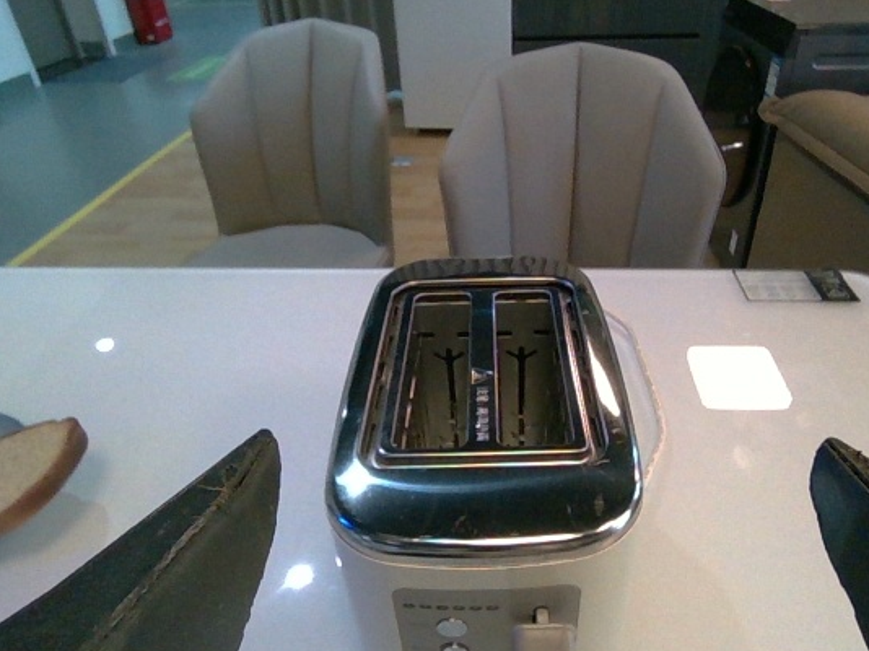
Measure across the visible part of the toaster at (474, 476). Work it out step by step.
Actual size ~ 14.6 cm
Opposite edges: (327, 476), (640, 476)
Apparent size = 640 - 327 = 313 px
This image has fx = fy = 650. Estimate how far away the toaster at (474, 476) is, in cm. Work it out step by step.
Distance = focal length * actual size / apparent size = 650 * 14.6 / 313 = 30.3 cm
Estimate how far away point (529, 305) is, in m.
0.44
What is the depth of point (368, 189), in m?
1.48
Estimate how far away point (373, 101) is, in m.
1.38
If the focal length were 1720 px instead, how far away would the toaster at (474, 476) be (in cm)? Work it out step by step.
Distance = focal length * actual size / apparent size = 1720 * 14.6 / 313 = 80.2 cm
